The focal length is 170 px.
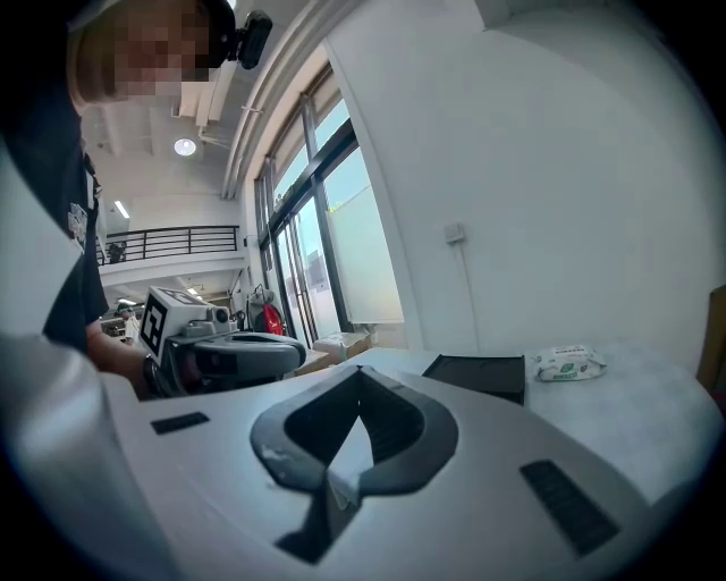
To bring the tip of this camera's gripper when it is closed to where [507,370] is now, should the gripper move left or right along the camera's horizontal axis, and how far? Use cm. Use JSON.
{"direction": "right", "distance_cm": 35.7}

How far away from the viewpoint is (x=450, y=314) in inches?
31.77

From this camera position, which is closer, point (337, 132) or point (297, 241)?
point (337, 132)

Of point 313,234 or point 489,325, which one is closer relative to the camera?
point 489,325

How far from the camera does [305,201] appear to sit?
222.5 centimetres

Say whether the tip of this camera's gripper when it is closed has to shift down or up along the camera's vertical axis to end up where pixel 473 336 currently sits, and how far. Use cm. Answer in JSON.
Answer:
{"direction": "down", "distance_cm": 19.3}

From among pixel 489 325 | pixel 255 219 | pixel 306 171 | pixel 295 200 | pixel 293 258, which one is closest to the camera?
pixel 489 325

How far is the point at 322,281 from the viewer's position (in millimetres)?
2122

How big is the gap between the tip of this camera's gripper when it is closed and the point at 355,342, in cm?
126.0

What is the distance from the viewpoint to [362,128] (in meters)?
0.969

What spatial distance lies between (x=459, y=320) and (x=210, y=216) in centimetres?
572.1

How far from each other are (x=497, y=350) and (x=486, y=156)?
89.5cm

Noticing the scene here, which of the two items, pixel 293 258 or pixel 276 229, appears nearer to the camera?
pixel 293 258

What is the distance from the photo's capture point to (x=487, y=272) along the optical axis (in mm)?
665

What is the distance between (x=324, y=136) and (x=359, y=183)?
114.1 centimetres

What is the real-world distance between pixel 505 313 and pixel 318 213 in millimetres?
1997

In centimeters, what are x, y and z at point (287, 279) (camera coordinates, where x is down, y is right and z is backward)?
(-11.7, -133.0, -288.8)

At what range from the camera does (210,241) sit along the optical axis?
11.530 ft

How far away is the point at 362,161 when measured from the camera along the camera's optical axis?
1489 mm

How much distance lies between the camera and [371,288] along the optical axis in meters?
1.621

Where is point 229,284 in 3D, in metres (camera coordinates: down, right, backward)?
(-0.056, -3.715, -4.089)

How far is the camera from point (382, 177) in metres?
0.945

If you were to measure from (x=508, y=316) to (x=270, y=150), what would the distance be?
4948 millimetres

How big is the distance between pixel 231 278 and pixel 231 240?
1063 millimetres

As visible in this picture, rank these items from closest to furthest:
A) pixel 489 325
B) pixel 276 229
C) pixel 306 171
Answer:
pixel 489 325 < pixel 306 171 < pixel 276 229

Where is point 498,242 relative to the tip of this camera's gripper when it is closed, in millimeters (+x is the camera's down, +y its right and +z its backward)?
(-242, 590, -504)

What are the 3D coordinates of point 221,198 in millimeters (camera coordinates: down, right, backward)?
(-2530, -4032, -3757)
